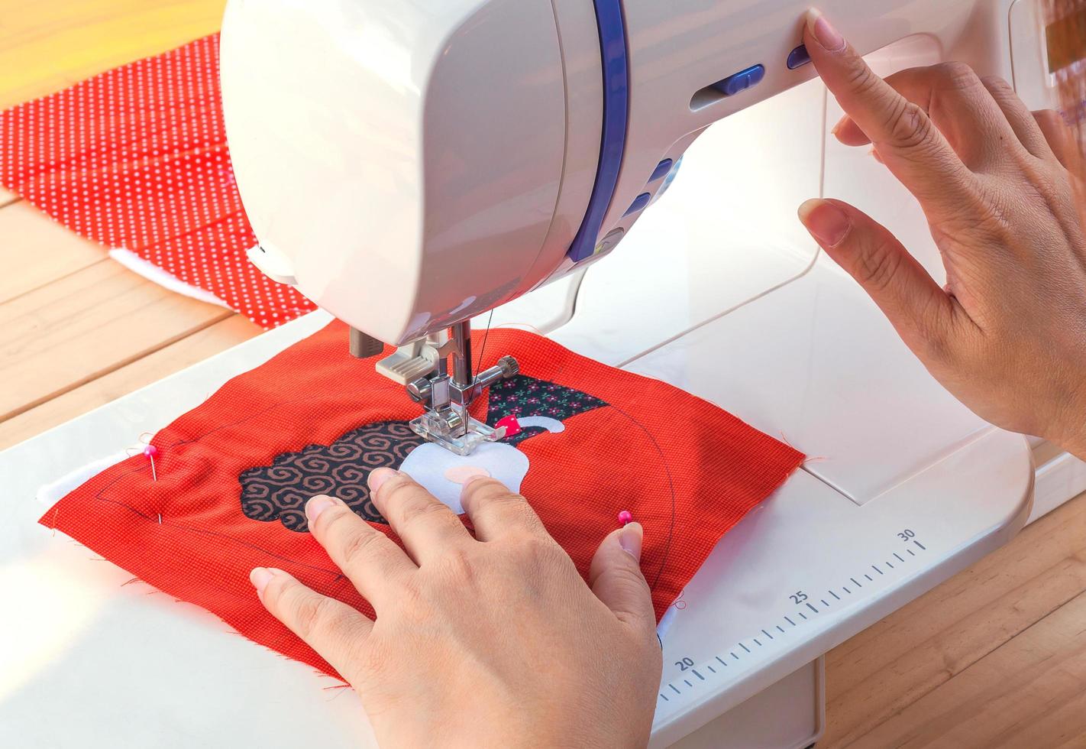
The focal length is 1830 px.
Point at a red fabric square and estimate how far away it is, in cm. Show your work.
Pixel: (357, 409)
Opposite edges: (46, 512), (796, 452)
Span in pixels = √((796 - 46)² + (512 - 452)²) = 752 px
Real span ≈ 26.4 cm
Distance = focal length · real span / span in pixels = 1830 · 26.4 / 752 = 64.2 cm
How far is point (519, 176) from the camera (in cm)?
54.5
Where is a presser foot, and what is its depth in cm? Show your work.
Pixel: (450, 436)
Opposite edges: (411, 426), (503, 437)
Span in pixels = √((503 - 411)² + (437 - 426)²) = 93 px
Real span ≈ 3.3 cm
Distance = focal length · real span / span in pixels = 1830 · 3.3 / 93 = 64.9 cm
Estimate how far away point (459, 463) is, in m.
0.64
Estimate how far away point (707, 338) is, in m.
0.73
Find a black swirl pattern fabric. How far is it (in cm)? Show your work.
Pixel: (327, 474)
Opposite edges: (242, 507), (421, 437)
Span in pixels = √((421 - 242)² + (507 - 437)²) = 192 px
Real span ≈ 6.7 cm
Distance = focal length · real span / span in pixels = 1830 · 6.7 / 192 = 63.9 cm
